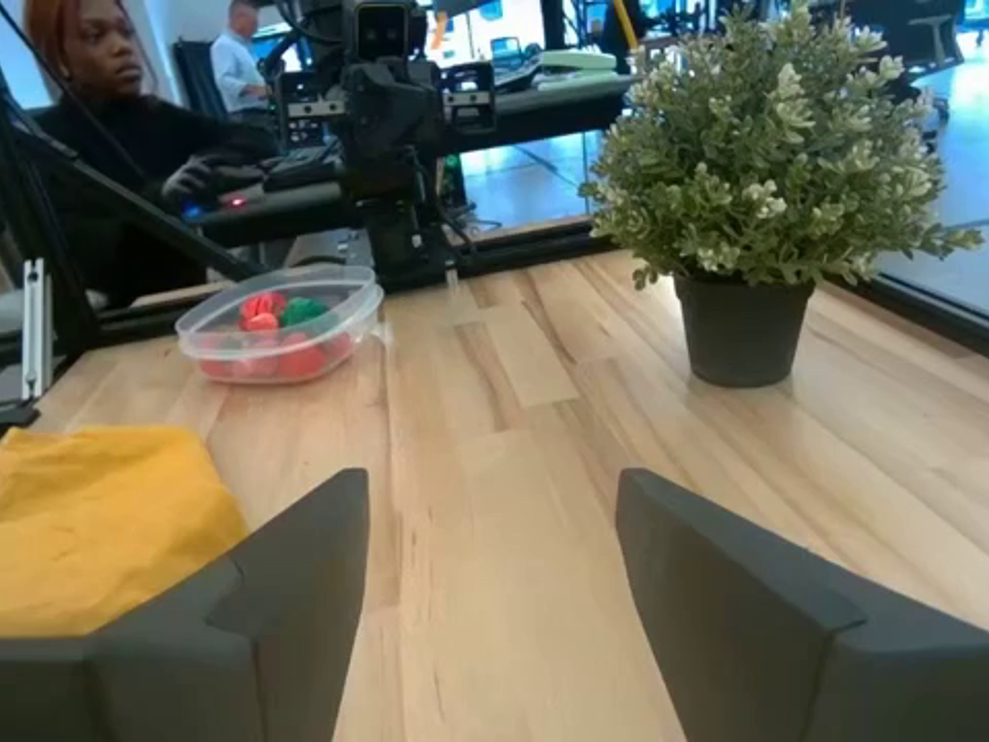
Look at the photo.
Operator: Work out where to send the fingers, relative to themselves, to reach the yellow cloth @ <108, 516>.
Robot: 19.1 cm left, 14.2 cm down and 21.4 cm forward, gripper frame.
